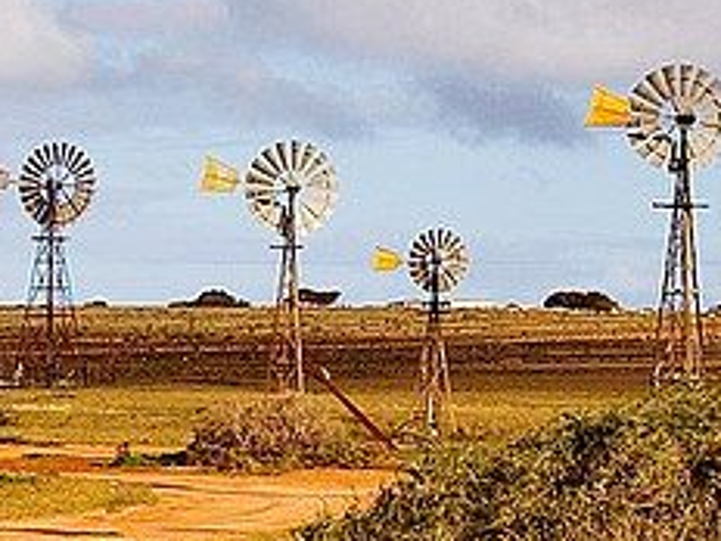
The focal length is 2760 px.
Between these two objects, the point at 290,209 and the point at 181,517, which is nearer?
the point at 181,517

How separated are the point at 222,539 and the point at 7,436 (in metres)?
30.4

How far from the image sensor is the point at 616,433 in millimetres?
27614

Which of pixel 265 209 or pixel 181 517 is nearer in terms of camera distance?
pixel 181 517

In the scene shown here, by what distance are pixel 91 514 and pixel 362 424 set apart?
725 inches

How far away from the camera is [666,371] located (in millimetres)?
55990

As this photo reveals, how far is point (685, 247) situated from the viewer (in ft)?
183

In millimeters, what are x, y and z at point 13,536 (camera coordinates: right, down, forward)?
(-4604, 3535, 36585)

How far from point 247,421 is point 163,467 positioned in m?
1.85

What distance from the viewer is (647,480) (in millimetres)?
26791

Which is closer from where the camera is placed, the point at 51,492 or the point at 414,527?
the point at 414,527

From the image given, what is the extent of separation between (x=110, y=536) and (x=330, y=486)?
37.7 ft

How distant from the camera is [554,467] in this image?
89.6 feet

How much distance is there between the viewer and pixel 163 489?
152 feet

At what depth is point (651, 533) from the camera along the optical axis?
26.4m

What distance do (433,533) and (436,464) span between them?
175 cm

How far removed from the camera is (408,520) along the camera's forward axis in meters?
27.0

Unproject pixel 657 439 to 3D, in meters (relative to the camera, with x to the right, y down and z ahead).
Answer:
(2.89, 1.65, 27.25)

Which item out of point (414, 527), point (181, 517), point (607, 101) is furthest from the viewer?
point (607, 101)

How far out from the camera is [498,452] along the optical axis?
28.1m

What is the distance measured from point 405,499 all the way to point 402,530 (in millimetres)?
631

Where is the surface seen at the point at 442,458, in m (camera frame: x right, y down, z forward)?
(0.83, 1.90, 28.08)

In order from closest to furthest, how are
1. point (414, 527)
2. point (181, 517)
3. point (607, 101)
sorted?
1. point (414, 527)
2. point (181, 517)
3. point (607, 101)
